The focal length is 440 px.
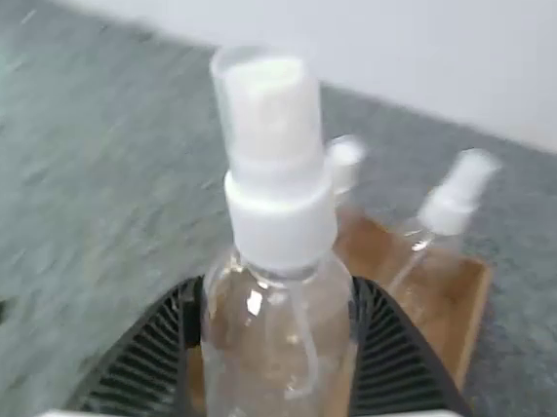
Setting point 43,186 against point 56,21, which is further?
point 56,21

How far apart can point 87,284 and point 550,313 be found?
407 millimetres

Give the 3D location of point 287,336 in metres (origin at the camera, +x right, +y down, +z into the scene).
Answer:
(0.002, 0.033, 0.114)

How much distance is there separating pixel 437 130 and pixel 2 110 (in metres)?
0.520

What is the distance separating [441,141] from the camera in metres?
0.526

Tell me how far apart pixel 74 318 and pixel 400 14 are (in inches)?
17.97

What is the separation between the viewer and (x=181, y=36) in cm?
64.8

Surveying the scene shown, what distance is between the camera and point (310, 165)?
0.286ft

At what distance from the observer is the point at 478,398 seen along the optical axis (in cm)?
34.5

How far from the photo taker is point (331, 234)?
0.103 meters

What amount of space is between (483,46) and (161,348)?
1.656 feet

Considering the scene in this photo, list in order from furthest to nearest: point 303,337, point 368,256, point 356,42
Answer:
1. point 356,42
2. point 368,256
3. point 303,337

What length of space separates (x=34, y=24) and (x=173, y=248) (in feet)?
1.483

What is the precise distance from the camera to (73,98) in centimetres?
54.8

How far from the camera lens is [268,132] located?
0.079 meters

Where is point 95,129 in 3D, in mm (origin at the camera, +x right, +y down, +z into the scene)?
(-210, -91, 514)

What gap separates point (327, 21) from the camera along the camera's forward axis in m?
0.548

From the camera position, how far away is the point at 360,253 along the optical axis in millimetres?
391

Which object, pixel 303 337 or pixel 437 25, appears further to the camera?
pixel 437 25

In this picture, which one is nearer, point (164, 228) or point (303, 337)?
point (303, 337)

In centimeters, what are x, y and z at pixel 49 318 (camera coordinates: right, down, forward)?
(-18.1, 8.7, 35.8)

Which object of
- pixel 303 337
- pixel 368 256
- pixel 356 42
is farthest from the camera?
pixel 356 42
